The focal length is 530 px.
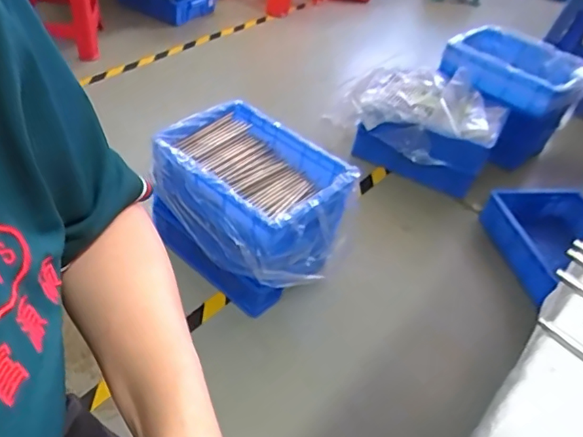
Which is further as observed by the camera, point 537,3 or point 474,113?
point 537,3

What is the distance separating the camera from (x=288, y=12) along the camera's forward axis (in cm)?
234.5

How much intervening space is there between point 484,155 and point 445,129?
12.7 centimetres

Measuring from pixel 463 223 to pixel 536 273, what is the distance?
0.248 m

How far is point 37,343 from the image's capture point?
0.205m

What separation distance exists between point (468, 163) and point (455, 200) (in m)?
0.133

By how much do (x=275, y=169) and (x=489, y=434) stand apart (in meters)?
0.990

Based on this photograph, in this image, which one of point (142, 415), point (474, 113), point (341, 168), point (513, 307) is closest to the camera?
point (142, 415)

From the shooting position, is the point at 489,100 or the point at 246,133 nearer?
the point at 246,133

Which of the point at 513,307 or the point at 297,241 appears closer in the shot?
the point at 297,241

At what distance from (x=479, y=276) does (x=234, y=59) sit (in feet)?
4.503

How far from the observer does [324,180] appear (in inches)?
49.67

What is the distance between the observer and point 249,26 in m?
2.263

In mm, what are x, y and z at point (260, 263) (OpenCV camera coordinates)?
(-68, 95, 1121)

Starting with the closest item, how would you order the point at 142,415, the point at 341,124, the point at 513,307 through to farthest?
the point at 142,415 → the point at 513,307 → the point at 341,124

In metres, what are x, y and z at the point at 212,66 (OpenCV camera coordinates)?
(-0.344, -0.657, 2.297)

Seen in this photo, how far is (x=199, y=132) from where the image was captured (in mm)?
1265

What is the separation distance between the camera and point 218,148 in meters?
1.267

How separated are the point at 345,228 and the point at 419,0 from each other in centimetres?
164.0

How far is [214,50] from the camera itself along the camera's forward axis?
90.34 inches

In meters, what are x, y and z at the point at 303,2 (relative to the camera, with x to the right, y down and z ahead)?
(0.043, -0.955, 2.416)

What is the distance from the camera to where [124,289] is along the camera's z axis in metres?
0.301

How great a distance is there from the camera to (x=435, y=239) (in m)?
1.570
